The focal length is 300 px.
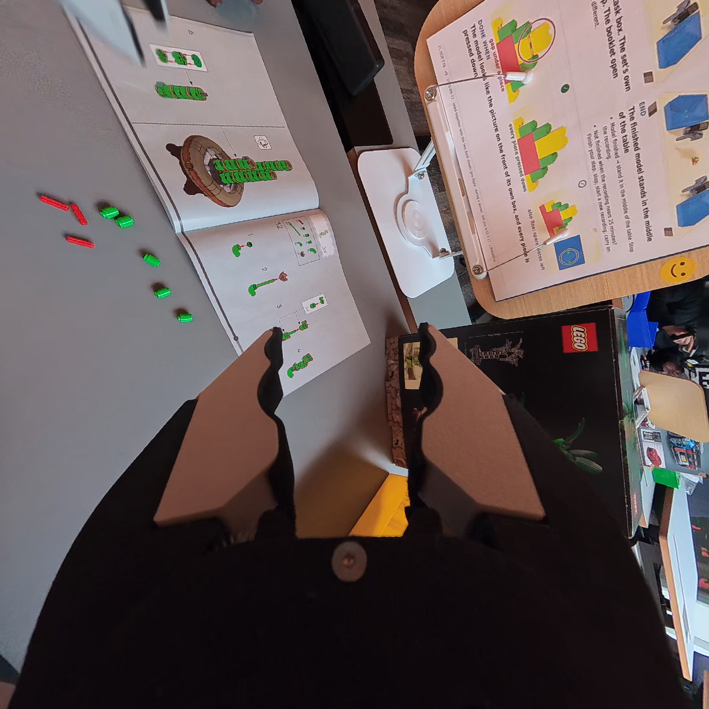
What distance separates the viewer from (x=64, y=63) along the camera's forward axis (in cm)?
24.0

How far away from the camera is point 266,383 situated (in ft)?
0.32

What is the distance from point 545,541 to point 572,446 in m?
0.27

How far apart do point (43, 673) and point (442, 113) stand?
0.43 m

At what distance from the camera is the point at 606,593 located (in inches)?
1.95

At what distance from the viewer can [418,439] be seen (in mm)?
77

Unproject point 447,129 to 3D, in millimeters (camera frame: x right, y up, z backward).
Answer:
(99, 242, -320)

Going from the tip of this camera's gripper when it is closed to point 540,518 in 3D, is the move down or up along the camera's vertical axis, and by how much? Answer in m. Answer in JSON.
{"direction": "down", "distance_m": 0.046}

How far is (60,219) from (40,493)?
0.689 ft

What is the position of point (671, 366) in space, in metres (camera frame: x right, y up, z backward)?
(1.872, -0.069, -1.755)

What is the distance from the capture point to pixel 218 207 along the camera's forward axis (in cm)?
30.1

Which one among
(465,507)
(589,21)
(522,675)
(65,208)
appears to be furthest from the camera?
(589,21)

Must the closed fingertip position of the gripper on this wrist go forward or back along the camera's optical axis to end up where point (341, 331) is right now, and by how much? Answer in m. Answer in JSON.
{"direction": "forward", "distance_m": 0.245}

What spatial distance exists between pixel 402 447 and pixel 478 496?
14.93 inches

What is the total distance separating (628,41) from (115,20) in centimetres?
37.9

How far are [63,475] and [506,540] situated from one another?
0.31 metres

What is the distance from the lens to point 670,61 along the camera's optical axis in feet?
0.81

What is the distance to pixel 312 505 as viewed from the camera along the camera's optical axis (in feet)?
1.18

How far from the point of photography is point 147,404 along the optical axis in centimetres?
26.3

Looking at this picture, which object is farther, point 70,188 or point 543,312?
point 543,312

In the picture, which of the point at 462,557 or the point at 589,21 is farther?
the point at 589,21

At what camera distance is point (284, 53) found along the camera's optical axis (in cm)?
36.5

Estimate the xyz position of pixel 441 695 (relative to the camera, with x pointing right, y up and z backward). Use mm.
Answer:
(11, -43, -38)

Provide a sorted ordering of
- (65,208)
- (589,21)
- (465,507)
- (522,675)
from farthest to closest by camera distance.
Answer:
(589,21) > (65,208) > (465,507) > (522,675)

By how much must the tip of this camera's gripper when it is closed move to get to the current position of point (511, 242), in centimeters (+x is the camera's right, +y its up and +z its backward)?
(18.2, 11.6, -18.7)

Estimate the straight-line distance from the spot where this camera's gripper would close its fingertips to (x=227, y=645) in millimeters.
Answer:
125

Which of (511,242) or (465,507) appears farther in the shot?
(511,242)
